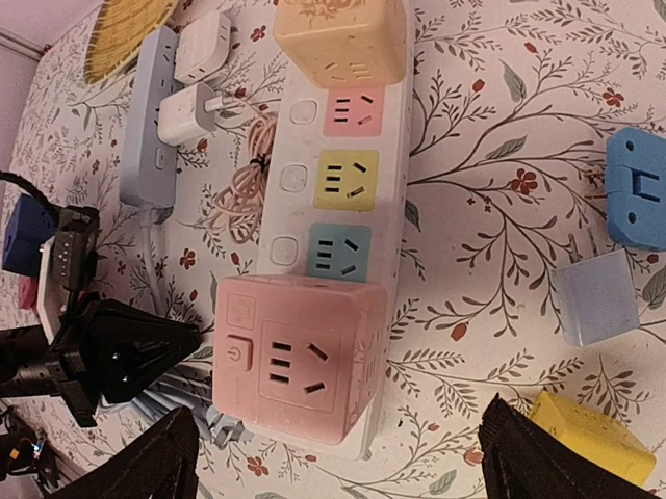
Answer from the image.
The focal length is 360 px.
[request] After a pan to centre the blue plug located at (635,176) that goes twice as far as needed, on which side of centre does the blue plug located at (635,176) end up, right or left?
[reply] left
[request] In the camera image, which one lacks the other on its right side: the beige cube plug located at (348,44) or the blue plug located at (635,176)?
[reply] the blue plug
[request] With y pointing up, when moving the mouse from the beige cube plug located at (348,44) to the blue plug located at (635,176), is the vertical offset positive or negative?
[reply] negative
